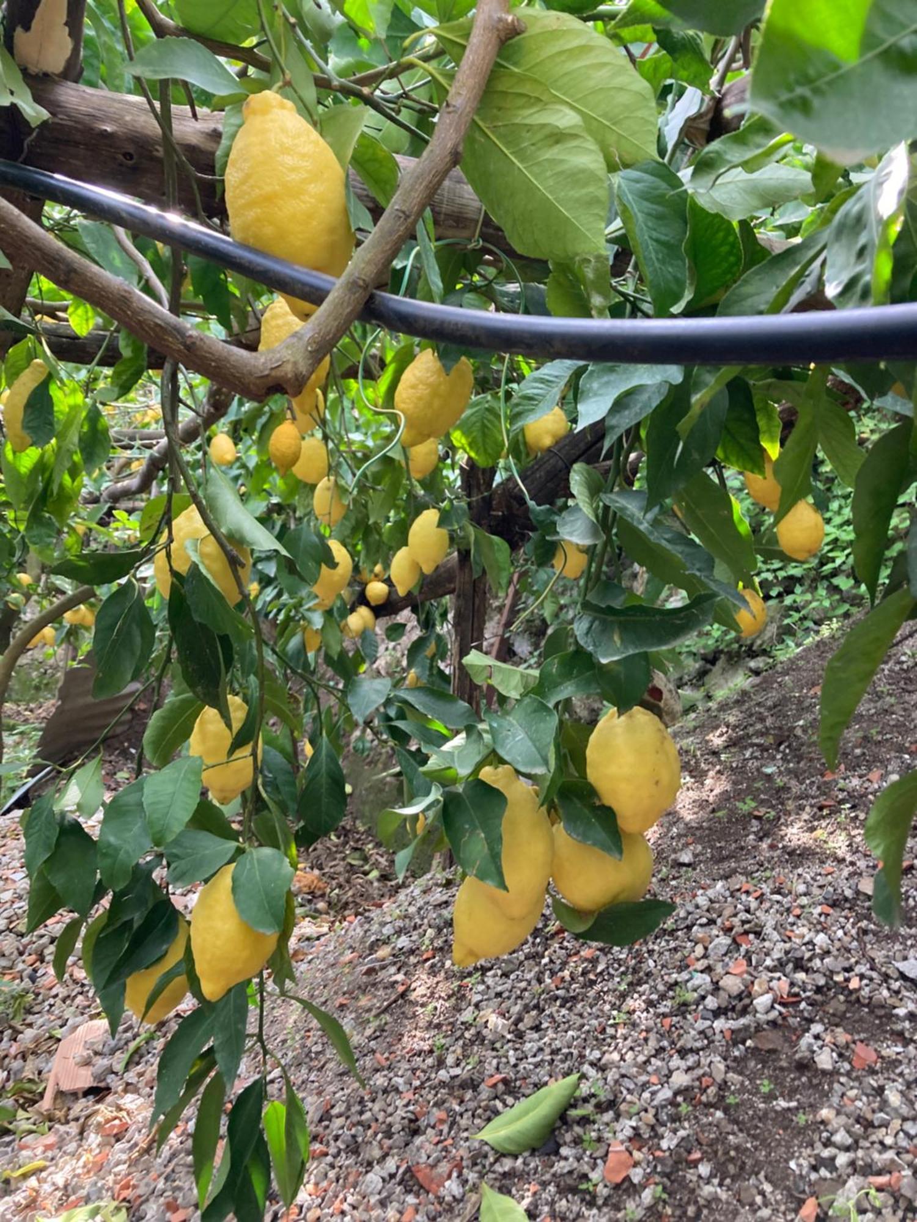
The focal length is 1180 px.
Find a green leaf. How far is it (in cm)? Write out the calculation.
Position in the image: (577, 79)
Edge pixels: (462, 21), (655, 133)
Apparent size = sqrt((655 - 462)**2 + (133 - 21)**2) = 223 px
True size ~ 11.2 cm
Distance from the camera = focal length * true size / apparent size = 1180 * 11.2 / 223 = 59.3 cm
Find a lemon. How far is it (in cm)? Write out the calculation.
Position in the image: (286, 189)
Edge pixels: (254, 94), (313, 309)
Apparent size = sqrt((313 - 254)**2 + (309 - 94)**2) = 223 px
True size ~ 11.1 cm
Distance from the camera = focal length * true size / apparent size = 1180 * 11.1 / 223 = 58.7 cm
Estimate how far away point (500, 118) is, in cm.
59.0
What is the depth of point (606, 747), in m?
0.761
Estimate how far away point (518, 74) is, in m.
0.582
